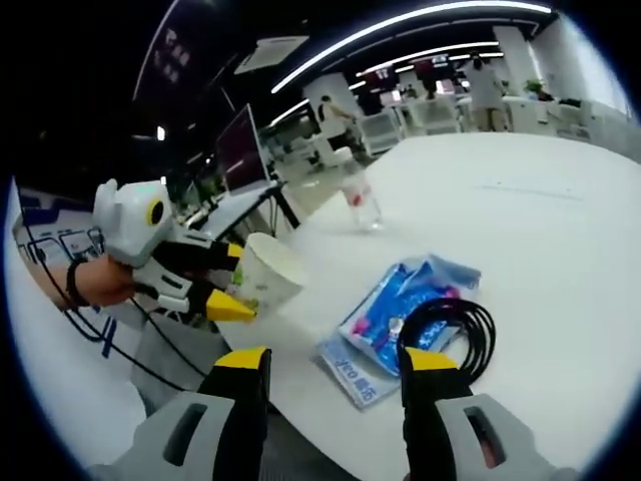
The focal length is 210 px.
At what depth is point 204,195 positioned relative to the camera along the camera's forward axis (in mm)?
1315

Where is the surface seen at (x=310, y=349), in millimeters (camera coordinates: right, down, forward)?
(-27, 140, 277)

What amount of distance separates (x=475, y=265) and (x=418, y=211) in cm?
19.8

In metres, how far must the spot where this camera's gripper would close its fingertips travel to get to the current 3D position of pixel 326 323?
0.186

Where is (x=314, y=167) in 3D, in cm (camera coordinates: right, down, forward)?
(-31.9, -173.8, 424.4)

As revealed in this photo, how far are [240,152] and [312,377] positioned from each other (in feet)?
2.044

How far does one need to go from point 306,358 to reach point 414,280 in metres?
0.178

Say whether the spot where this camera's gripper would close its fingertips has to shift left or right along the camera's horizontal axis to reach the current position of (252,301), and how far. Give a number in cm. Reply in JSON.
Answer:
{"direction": "left", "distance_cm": 8.6}

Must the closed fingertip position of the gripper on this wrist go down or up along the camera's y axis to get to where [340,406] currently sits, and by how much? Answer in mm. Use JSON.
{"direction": "down", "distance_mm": 123}

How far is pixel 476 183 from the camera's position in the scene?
0.411 meters

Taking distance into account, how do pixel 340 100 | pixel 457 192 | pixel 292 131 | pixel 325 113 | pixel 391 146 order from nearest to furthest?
pixel 457 192, pixel 391 146, pixel 325 113, pixel 340 100, pixel 292 131

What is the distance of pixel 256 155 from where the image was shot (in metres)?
0.513

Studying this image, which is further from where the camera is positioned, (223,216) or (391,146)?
(391,146)

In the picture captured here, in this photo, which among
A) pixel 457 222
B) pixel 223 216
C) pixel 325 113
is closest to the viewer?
pixel 457 222

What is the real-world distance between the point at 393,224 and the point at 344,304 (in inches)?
8.05

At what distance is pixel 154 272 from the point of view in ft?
0.499

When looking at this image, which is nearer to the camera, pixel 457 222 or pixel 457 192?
pixel 457 222

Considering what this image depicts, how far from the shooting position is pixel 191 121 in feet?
10.128

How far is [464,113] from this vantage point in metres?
2.069

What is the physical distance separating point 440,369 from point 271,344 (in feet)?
0.995

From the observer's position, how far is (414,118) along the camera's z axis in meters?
3.024

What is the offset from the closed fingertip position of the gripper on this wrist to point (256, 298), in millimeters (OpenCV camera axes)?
(-81, -10, 63)

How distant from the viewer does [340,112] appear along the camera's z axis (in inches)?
113.19

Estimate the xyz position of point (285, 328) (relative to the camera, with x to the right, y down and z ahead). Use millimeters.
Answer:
(-73, 129, 330)

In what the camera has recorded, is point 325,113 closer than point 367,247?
No

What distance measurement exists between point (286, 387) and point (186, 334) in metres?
0.225

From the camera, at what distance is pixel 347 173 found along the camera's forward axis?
0.384 meters
